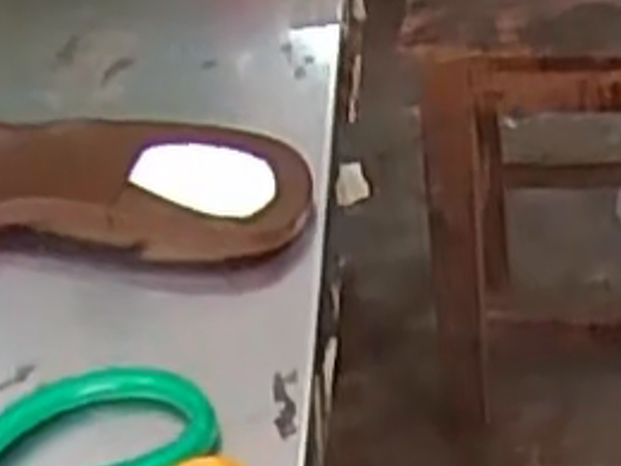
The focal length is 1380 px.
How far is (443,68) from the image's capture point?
3.247 feet

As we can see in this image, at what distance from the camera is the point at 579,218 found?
1.49 m

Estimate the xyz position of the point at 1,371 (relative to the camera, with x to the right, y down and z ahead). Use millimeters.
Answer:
(-106, 47, 472)

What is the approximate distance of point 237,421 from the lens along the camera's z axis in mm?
441

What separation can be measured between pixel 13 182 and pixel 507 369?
86.3cm

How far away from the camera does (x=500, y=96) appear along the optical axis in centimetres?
102.0

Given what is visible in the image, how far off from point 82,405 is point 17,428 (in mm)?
22

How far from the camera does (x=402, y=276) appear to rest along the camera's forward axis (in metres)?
1.50

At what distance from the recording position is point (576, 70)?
3.240ft

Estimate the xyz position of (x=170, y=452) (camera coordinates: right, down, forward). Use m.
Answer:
(-0.043, 0.068, 0.428)

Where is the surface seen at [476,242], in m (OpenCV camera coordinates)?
(0.143, 0.008, 1.185)

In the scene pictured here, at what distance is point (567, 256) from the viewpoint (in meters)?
1.53

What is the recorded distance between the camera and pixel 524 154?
4.316ft

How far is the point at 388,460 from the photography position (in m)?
1.30

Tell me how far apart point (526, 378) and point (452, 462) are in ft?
0.35

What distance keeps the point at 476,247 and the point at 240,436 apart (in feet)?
2.55

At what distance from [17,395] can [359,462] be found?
853 mm

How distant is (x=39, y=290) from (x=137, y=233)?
44 millimetres
